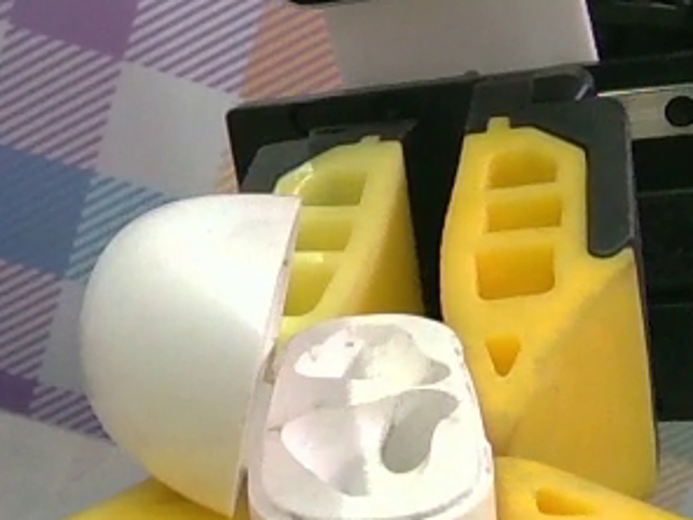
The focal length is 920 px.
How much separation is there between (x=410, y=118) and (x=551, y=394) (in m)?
0.075

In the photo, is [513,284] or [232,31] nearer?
[513,284]

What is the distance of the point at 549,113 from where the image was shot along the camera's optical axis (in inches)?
5.76

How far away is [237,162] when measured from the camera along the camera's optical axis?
0.596 feet

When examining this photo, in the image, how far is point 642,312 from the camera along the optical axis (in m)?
0.132

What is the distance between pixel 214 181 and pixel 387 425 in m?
0.633

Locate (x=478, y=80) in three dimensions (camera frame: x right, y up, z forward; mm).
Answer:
(24, 33, 165)

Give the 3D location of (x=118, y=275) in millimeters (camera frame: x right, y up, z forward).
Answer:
(-19, -1, 77)

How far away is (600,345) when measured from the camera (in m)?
0.113

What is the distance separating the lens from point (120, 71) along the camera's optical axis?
0.673m

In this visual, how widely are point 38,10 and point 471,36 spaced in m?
0.564

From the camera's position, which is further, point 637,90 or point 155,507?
point 637,90

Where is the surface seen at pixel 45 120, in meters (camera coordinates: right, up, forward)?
(-0.224, 0.105, 0.684)

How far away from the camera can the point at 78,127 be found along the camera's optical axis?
2.249ft

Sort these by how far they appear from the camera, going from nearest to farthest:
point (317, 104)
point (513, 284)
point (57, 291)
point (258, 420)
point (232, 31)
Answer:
point (258, 420), point (513, 284), point (317, 104), point (232, 31), point (57, 291)

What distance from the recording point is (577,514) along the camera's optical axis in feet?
0.254

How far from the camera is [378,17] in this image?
17.5 cm

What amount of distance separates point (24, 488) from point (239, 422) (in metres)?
0.566

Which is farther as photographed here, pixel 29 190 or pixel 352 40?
pixel 29 190

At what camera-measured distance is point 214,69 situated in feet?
2.204

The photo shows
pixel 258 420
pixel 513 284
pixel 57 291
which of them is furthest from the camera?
pixel 57 291

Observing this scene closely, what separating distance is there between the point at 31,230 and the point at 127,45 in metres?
0.161
